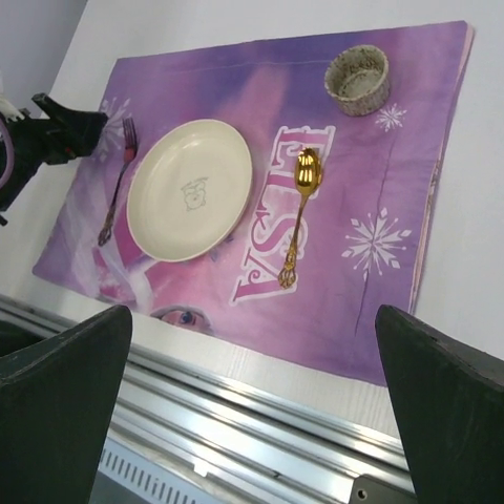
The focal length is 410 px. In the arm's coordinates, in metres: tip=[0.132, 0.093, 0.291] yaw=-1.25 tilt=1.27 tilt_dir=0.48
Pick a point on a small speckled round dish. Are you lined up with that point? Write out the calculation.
Small speckled round dish: pixel (357, 76)
Spot straight below the gripper: (388, 371)
Gap right in the picture ≈ 0.003 m
Gap up in the picture ≈ 0.342 m
Picture right, in the arm's axes = (cos(yaw), sin(yaw)) = (cos(-1.25), sin(-1.25)) = (0.315, -0.949)
Picture up, in the arm's axes = (-sin(yaw), cos(yaw)) = (0.949, 0.315)
Move = gap right · picture right + gap up · picture up = 0.003 · (0.315, -0.949) + 0.342 · (0.949, 0.315) = (0.326, 0.105) m
Target = tip + move = (0.132, 0.093) + (0.326, 0.105) = (0.458, 0.198) m
Distance to move = √(0.326² + 0.105²) = 0.342 m
Lined up (within 0.02 m)? 0.342 ≥ 0.02, so no
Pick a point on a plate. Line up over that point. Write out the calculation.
Plate: pixel (191, 183)
Spot straight below the gripper: (388, 371)
Gap right in the picture ≈ -0.232 m
Gap up in the picture ≈ 0.255 m
Picture right, in the arm's axes = (cos(yaw), sin(yaw)) = (cos(-1.25), sin(-1.25)) = (0.315, -0.949)
Picture up, in the arm's axes = (-sin(yaw), cos(yaw)) = (0.949, 0.315)
Move = gap right · picture right + gap up · picture up = -0.232 · (0.315, -0.949) + 0.255 · (0.949, 0.315) = (0.169, 0.300) m
Target = tip + move = (0.132, 0.093) + (0.169, 0.300) = (0.301, 0.393) m
Distance to move = √(0.169² + 0.300²) = 0.344 m
Lined up to begin with (within 0.02 m)? 0.344 ≥ 0.02, so no
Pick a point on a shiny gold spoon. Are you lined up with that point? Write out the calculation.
Shiny gold spoon: pixel (308, 167)
Spot straight below the gripper: (388, 371)
Gap right in the picture ≈ -0.063 m
Gap up in the picture ≈ 0.227 m
Picture right, in the arm's axes = (cos(yaw), sin(yaw)) = (cos(-1.25), sin(-1.25)) = (0.315, -0.949)
Picture up, in the arm's axes = (-sin(yaw), cos(yaw)) = (0.949, 0.315)
Move = gap right · picture right + gap up · picture up = -0.063 · (0.315, -0.949) + 0.227 · (0.949, 0.315) = (0.196, 0.131) m
Target = tip + move = (0.132, 0.093) + (0.196, 0.131) = (0.328, 0.224) m
Distance to move = √(0.196² + 0.131²) = 0.236 m
Lined up (within 0.02 m)? 0.236 ≥ 0.02, so no
